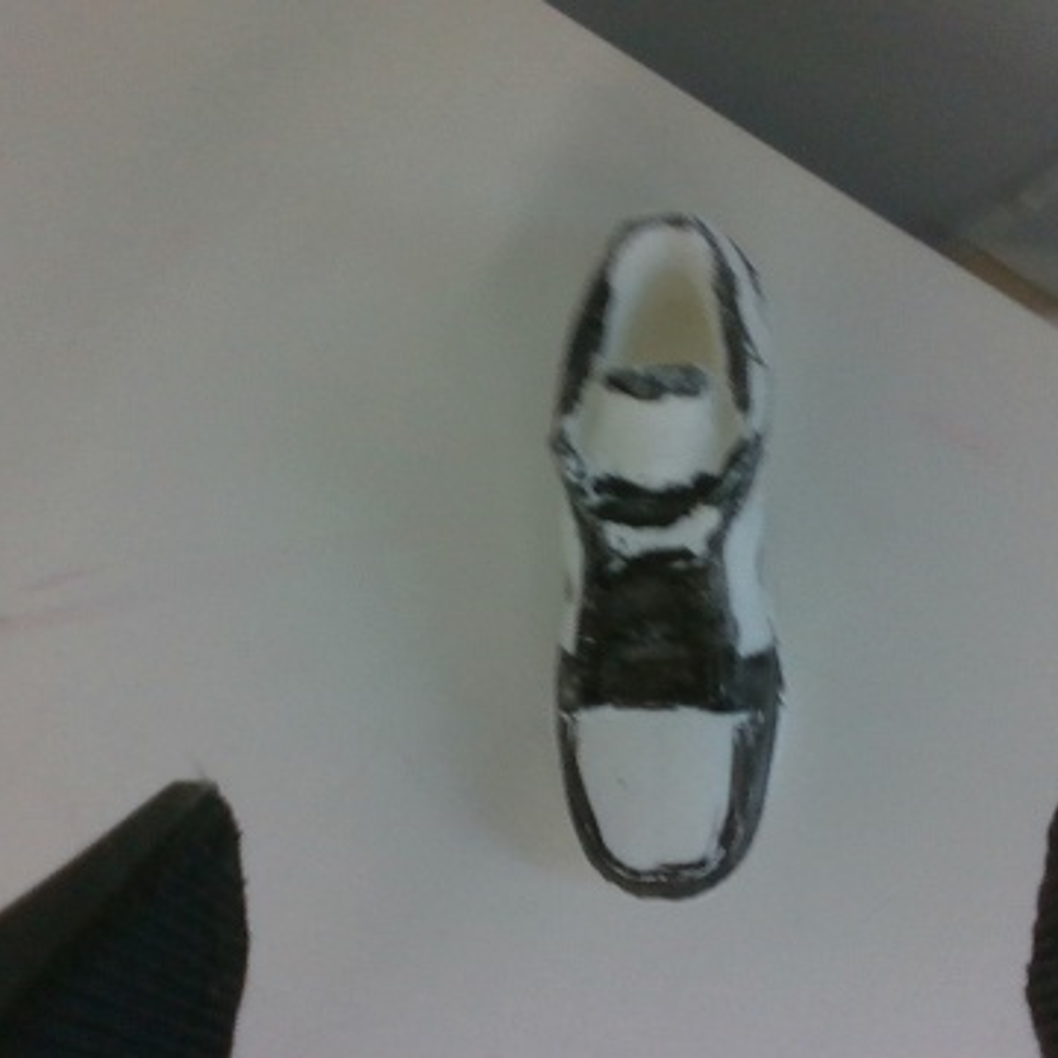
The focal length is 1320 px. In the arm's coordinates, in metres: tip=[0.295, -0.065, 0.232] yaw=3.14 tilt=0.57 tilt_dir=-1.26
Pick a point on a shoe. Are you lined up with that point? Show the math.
Shoe: pixel (668, 674)
Going straight down, the gripper lands at: (754, 831)
Gap right in the picture ≈ -0.018 m
Gap up in the picture ≈ 0.036 m
Picture right, in the arm's axes = (cos(yaw), sin(yaw)) = (cos(3.14), sin(3.14)) = (-1.000, 0.002)
Picture up, in the arm's axes = (-sin(yaw), cos(yaw)) = (-0.002, -1.000)
Move = gap right × picture right + gap up × picture up = -0.018 × (-1.000, 0.002) + 0.036 × (-0.002, -1.000) = (0.018, -0.036) m
Target = tip + move = (0.295, -0.065) + (0.018, -0.036) = (0.313, -0.101) m
Distance to move = √(0.018² + (-0.036)²) = 0.040 m
Lined up (within 0.02 m)? 0.040 ≥ 0.02, so no
